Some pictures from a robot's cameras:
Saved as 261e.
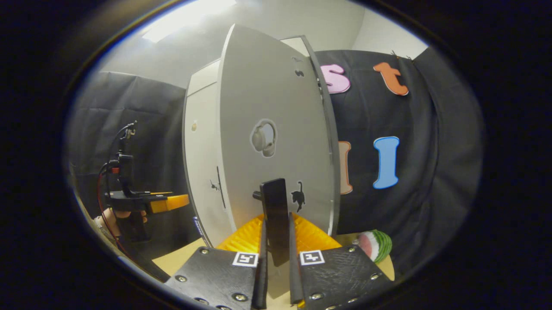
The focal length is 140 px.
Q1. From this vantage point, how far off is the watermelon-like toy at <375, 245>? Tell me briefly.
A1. 39.3 cm from the camera.

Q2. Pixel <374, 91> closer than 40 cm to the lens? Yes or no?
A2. no

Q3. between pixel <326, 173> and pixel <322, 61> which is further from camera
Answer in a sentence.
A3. My answer is pixel <322, 61>.

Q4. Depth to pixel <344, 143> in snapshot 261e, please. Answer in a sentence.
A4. I'd estimate 65.3 cm.

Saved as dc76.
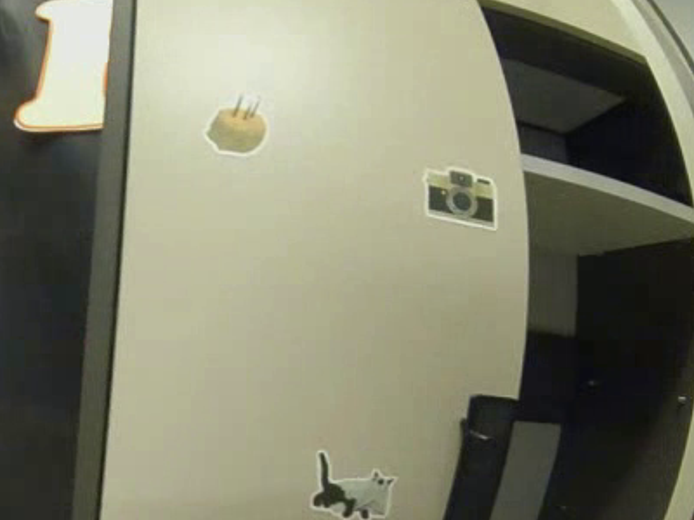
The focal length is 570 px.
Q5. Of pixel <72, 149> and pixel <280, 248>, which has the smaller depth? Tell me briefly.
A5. Pixel <280, 248>, I think.

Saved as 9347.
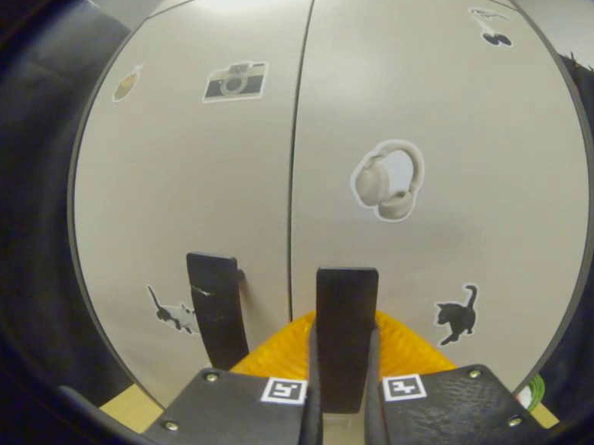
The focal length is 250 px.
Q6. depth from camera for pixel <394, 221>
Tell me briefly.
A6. 14.0 cm from the camera.

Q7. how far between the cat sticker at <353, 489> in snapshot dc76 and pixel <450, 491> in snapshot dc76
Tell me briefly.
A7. Looks like 6.0 cm.

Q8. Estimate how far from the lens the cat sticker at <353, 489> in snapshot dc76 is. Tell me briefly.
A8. Maybe 30.3 cm.

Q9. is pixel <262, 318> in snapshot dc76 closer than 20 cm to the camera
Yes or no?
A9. no

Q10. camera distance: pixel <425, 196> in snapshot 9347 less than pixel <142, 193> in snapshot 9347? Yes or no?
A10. yes

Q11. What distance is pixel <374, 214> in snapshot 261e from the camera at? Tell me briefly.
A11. Maybe 61.8 cm.

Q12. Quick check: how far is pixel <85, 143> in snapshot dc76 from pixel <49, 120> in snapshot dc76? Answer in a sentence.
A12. It comes to 6.9 cm.

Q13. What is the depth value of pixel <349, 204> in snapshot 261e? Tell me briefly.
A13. 67.6 cm.

